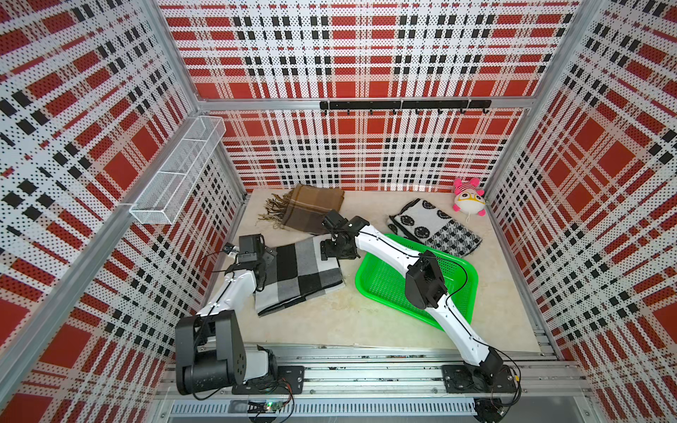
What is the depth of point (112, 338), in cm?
60.4
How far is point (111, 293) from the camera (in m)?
0.603
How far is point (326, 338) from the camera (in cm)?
83.1
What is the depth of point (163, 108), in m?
0.774
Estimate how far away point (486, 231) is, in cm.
109.3
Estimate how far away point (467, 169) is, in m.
1.179
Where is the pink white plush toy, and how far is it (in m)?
(469, 199), 1.110 m
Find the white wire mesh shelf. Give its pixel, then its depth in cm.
(167, 193), 72.1 cm
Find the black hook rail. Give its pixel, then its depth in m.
(371, 106), 0.899 m
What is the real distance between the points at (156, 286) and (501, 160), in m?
1.329
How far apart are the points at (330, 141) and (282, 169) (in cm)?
27.9
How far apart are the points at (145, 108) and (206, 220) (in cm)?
42.5
